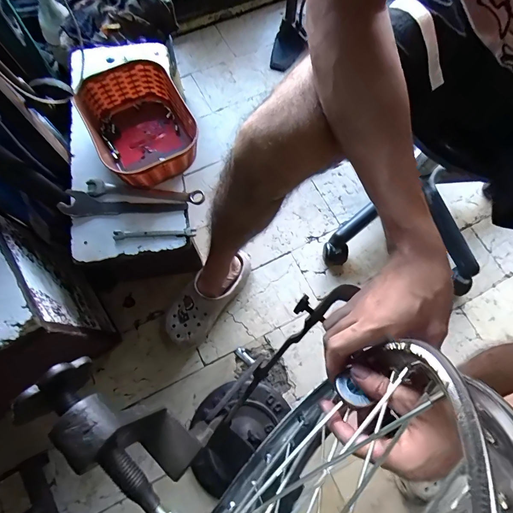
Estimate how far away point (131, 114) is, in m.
0.519
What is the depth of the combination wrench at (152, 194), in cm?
55.5
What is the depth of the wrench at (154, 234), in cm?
53.5
